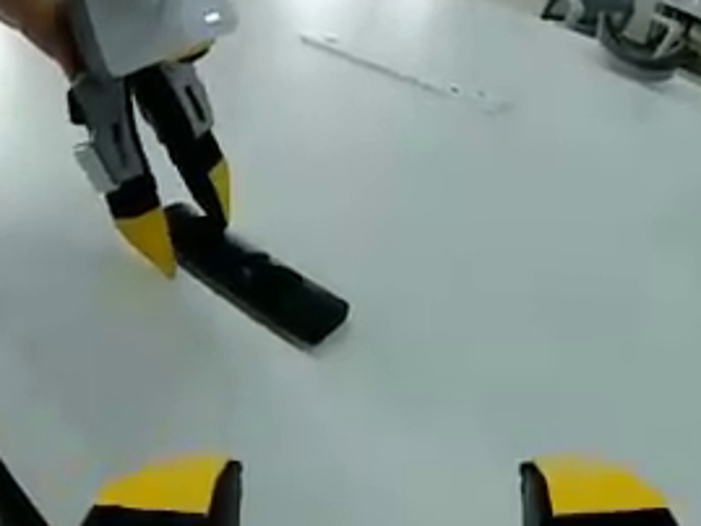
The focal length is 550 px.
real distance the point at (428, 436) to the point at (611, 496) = 19.2 cm
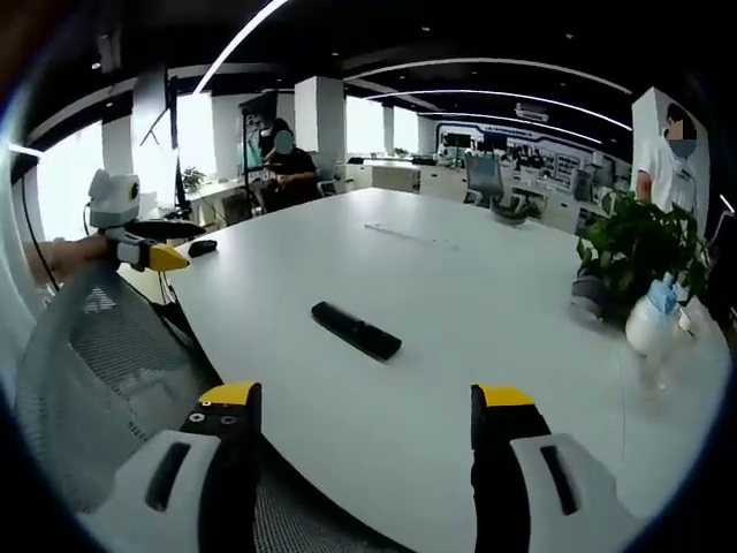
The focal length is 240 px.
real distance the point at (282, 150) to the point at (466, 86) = 432.2 cm
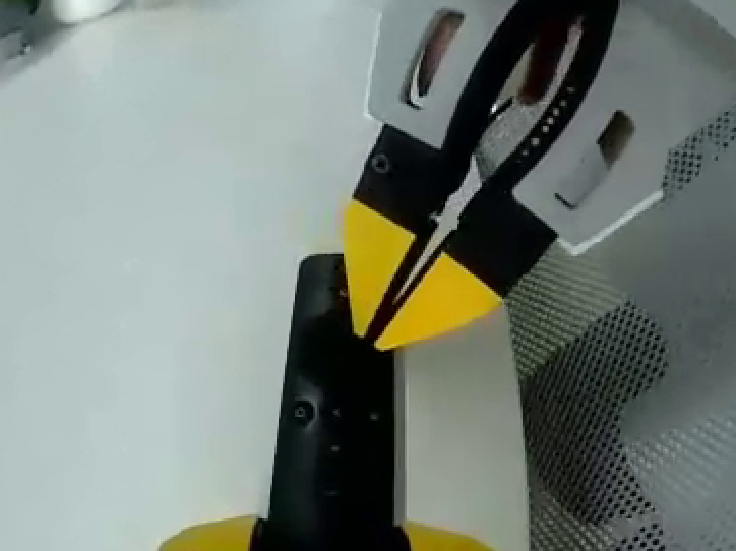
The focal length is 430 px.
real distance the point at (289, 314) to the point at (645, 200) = 13.3 cm
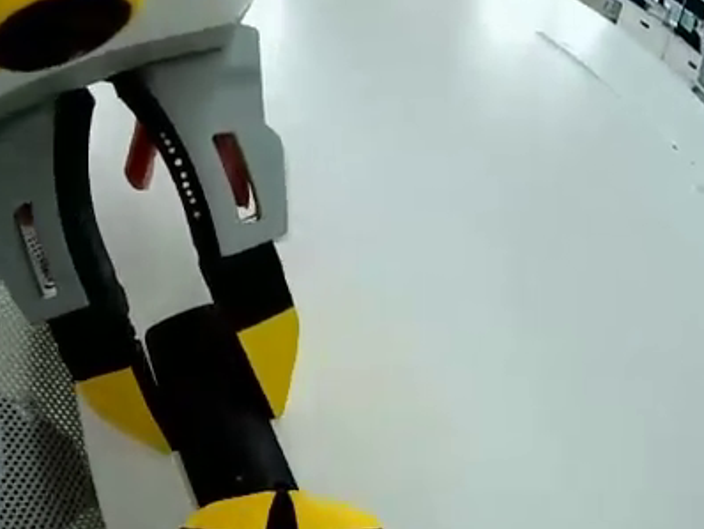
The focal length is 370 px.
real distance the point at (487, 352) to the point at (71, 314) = 16.4 cm
